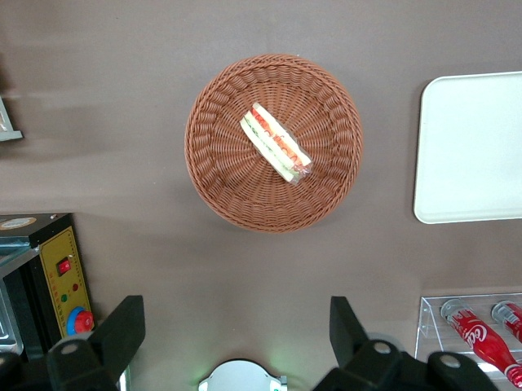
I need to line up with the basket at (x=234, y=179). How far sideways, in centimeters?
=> 4cm to the left
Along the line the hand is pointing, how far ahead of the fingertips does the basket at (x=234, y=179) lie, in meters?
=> 0.42m
